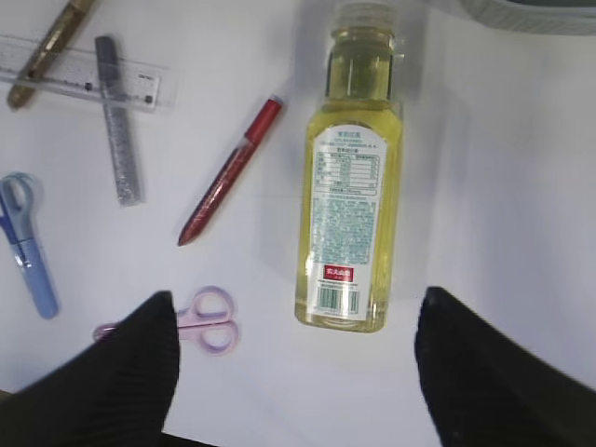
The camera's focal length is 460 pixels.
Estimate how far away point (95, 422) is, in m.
0.074
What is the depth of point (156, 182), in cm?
36.3
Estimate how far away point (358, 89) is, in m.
0.274
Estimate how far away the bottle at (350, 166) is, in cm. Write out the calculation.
True size ≈ 5.8 cm
Edge pixels: (306, 163), (399, 170)
Size in the image = sqrt((399 - 306)^2 + (170 - 163)^2) = 93 px
Depth = focal length * true size / size in the image = 460 * 5.8 / 93 = 28.7 cm
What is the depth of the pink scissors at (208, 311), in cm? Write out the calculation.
True size ≈ 5.4 cm
Edge pixels: (208, 287), (208, 353)
Size in the image = 353 - 287 = 66 px
Depth = focal length * true size / size in the image = 460 * 5.4 / 66 = 37.6 cm
